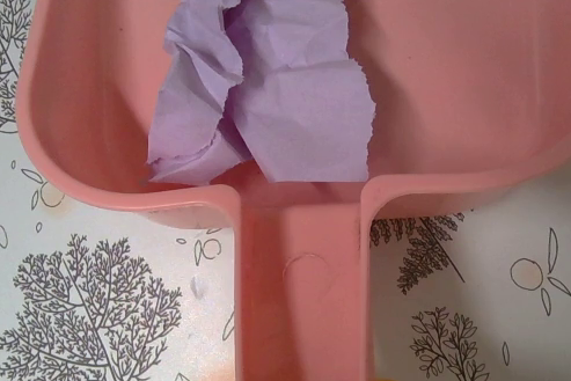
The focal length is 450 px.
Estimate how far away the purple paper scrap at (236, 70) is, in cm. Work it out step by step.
True size ≈ 4.5 cm
Edge pixels: (169, 70), (360, 70)
Apparent size = 360 - 169 = 191 px
Distance from the camera = focal length × true size / apparent size = 450 × 4.5 / 191 = 10.6 cm
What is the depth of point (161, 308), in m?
0.134
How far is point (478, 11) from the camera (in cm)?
12.6
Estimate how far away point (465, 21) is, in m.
0.126
